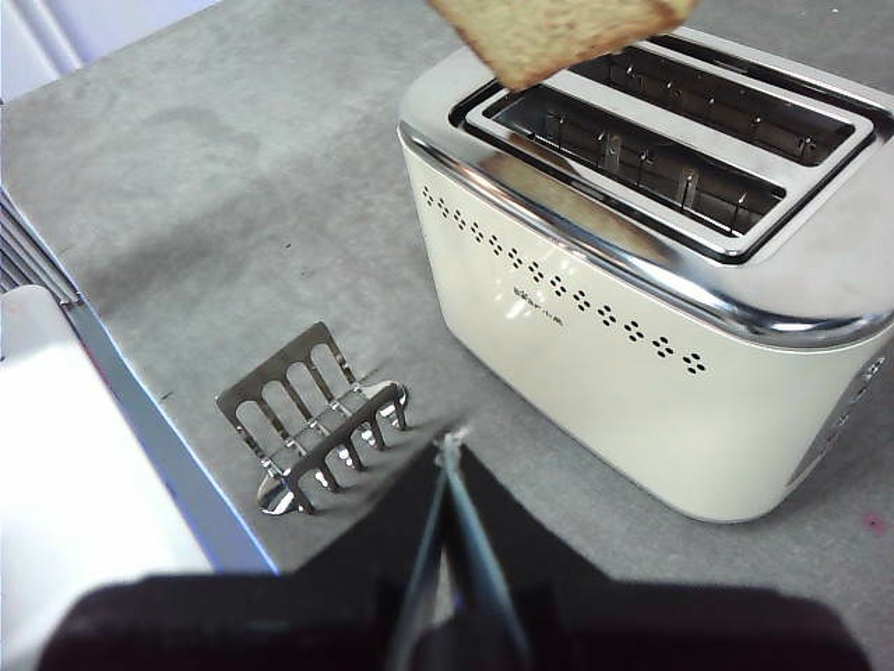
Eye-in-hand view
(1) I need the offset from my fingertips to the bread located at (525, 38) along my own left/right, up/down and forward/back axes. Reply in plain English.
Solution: Approximately 2.5 cm right, 8.9 cm up and 13.3 cm forward.
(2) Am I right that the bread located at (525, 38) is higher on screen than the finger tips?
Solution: Yes.
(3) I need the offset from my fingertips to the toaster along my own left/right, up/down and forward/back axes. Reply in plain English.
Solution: Approximately 7.8 cm right, 2.2 cm up and 12.4 cm forward.
